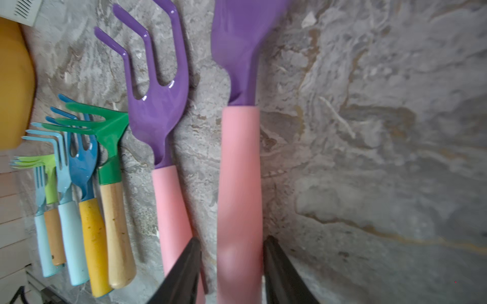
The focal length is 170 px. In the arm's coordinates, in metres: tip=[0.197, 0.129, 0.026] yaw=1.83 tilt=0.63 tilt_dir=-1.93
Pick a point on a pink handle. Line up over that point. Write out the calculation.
Pink handle: pixel (239, 234)
Spot straight below the gripper: (234, 246)
Error right in the picture ≈ 0.009 m
Error up in the picture ≈ 0.014 m
Picture right, in the arm's axes = (cos(yaw), sin(yaw)) = (cos(1.83), sin(1.83)) = (-0.256, 0.967)
Picture up, in the arm's axes = (-sin(yaw), cos(yaw)) = (-0.967, -0.256)
Move = error right × picture right + error up × picture up = 0.009 × (-0.256, 0.967) + 0.014 × (-0.967, -0.256) = (-0.016, 0.005) m
Target = tip + move = (0.197, 0.129) + (-0.016, 0.005) = (0.181, 0.134) m
Length of the move = √((-0.016)² + 0.005²) = 0.017 m
Lined up before moving (within 0.02 m)? 0.017 < 0.02, so yes
